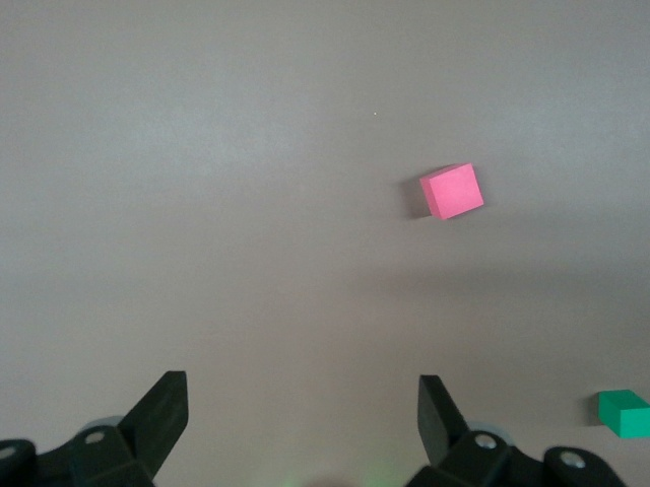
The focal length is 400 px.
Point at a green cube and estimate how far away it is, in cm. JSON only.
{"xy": [625, 412], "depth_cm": 59.1}
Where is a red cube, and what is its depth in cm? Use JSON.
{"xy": [452, 190], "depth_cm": 52.2}
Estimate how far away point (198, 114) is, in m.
0.569
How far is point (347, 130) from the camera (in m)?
0.568
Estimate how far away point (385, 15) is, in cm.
53.8
